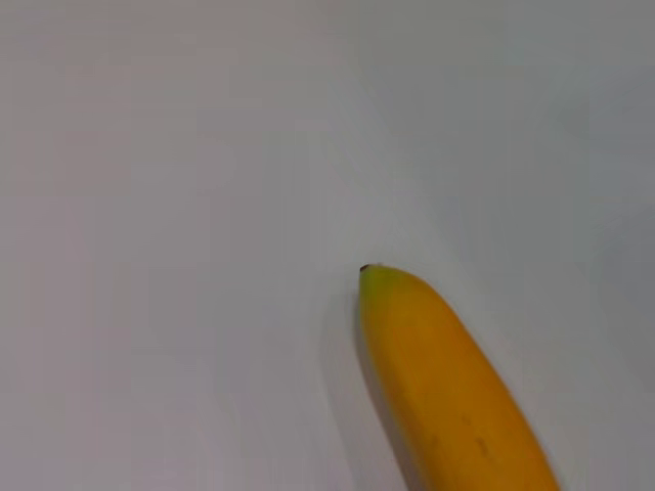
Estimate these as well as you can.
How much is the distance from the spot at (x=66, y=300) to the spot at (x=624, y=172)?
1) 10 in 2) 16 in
1
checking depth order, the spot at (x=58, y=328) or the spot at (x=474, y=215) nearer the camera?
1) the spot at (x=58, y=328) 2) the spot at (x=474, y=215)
1
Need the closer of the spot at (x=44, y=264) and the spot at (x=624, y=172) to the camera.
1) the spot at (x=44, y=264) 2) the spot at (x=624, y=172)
1
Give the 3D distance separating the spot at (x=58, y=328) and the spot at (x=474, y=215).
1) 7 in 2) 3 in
1
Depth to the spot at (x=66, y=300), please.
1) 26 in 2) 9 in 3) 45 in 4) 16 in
2
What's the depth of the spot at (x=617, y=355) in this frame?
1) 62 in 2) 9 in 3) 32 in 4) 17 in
2
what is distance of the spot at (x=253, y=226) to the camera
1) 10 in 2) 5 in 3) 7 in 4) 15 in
1
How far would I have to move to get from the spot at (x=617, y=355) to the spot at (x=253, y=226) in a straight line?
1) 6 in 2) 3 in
1
